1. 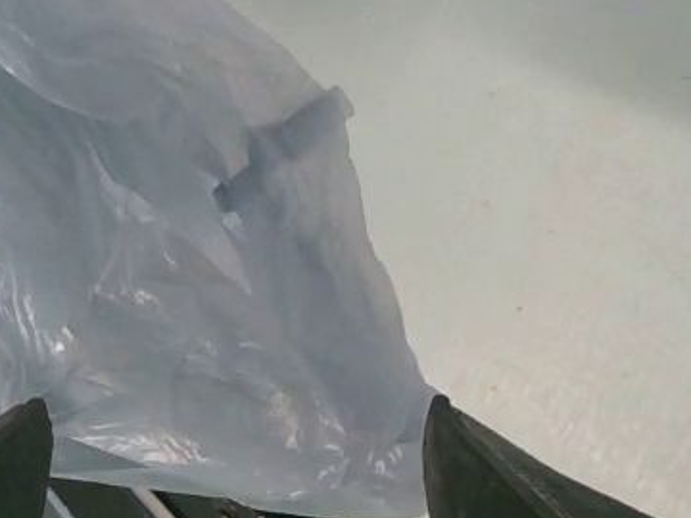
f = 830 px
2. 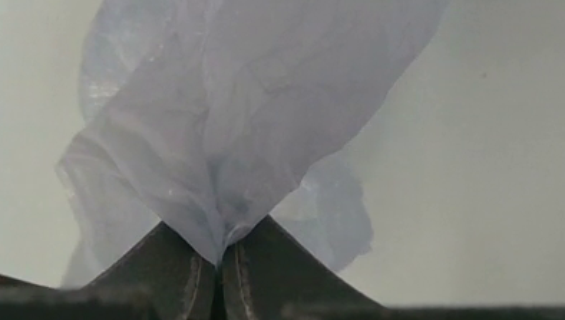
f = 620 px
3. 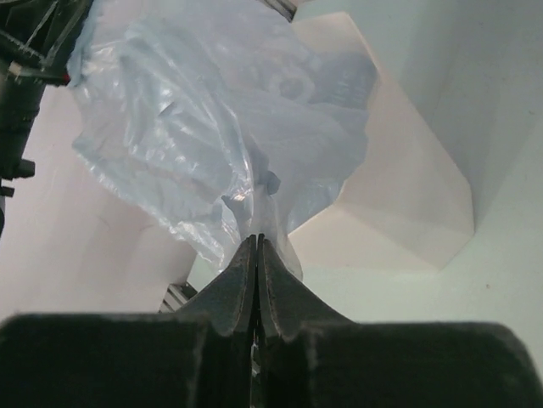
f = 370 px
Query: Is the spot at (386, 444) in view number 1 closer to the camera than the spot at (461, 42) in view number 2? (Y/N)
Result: Y
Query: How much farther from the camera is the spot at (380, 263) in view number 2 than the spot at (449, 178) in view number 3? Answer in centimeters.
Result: 7.7 cm
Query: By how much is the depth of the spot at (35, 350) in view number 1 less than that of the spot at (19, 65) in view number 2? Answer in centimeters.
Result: 39.3 cm
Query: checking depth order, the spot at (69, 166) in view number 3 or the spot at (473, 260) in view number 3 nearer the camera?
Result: the spot at (473, 260) in view number 3
